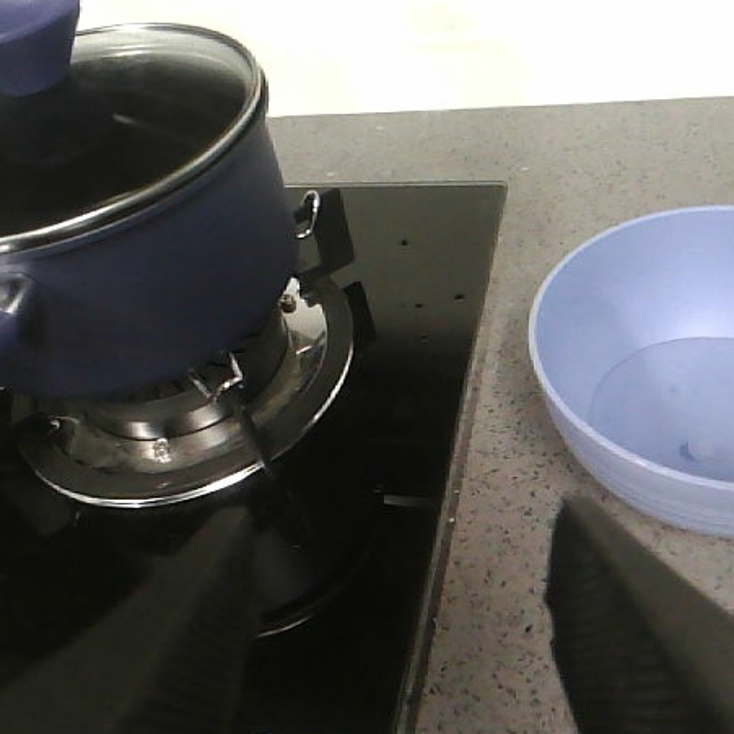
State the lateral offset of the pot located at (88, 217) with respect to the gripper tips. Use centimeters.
Left 10.6 cm.
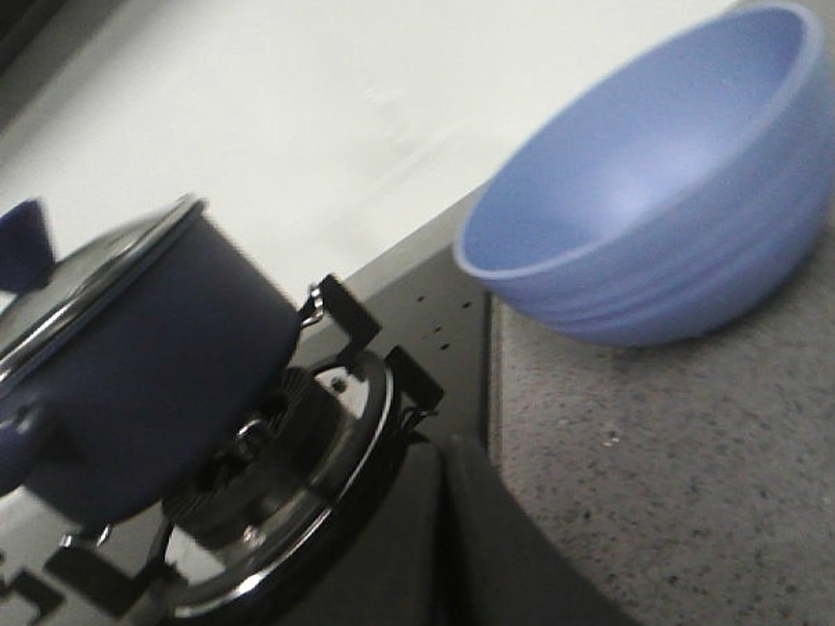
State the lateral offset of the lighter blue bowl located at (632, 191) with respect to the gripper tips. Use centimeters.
Right 9.2 cm.
